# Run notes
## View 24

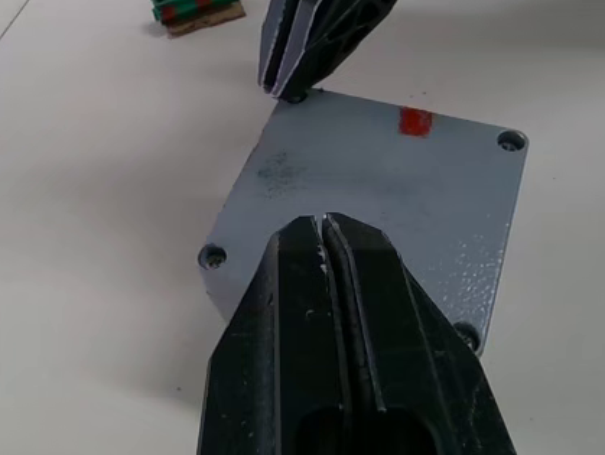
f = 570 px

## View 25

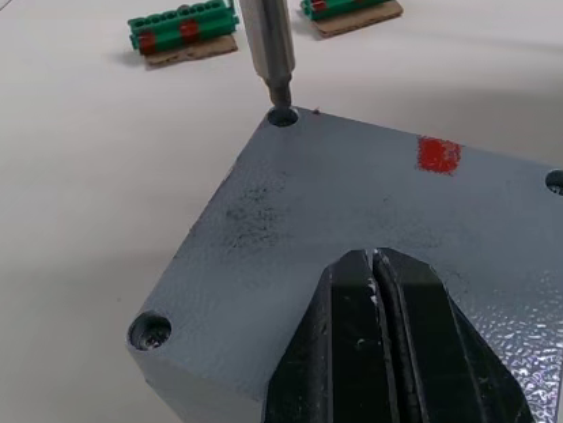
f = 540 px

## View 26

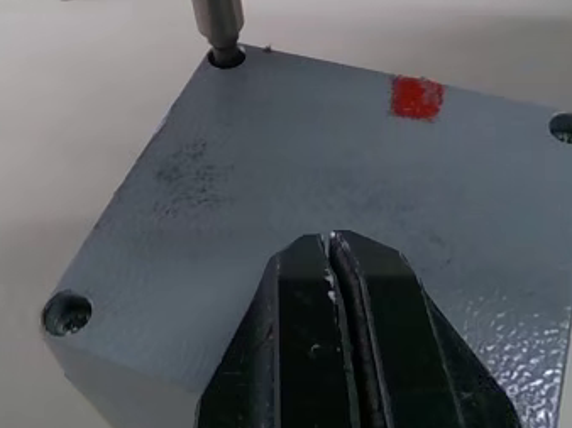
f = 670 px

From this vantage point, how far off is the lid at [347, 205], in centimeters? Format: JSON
{"value_cm": 11.1}
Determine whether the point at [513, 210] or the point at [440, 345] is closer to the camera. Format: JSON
{"value": "point at [440, 345]"}
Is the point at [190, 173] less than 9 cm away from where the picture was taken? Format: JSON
{"value": false}
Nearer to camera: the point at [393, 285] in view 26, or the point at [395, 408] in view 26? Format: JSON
{"value": "point at [395, 408] in view 26"}
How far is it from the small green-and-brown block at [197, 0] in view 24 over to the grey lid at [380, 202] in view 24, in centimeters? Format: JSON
{"value_cm": 17.2}
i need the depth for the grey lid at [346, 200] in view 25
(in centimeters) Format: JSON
{"value_cm": 11.6}
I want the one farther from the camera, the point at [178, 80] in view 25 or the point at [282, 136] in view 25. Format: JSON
{"value": "point at [178, 80] in view 25"}
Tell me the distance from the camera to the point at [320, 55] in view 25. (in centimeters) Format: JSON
{"value_cm": 22.9}
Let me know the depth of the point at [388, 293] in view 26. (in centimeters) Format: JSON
{"value_cm": 8.0}
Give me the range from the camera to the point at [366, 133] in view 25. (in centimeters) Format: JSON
{"value_cm": 12.7}
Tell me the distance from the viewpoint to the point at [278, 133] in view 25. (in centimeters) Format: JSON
{"value_cm": 12.8}
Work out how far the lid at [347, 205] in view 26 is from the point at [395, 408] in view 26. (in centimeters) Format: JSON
{"value_cm": 5.2}
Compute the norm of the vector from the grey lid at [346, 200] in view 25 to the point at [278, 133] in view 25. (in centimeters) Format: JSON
{"value_cm": 2.5}
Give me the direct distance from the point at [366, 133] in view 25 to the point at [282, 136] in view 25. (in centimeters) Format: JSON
{"value_cm": 2.0}
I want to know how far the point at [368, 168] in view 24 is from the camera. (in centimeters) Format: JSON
{"value_cm": 16.1}
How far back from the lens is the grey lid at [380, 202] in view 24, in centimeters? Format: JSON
{"value_cm": 15.6}
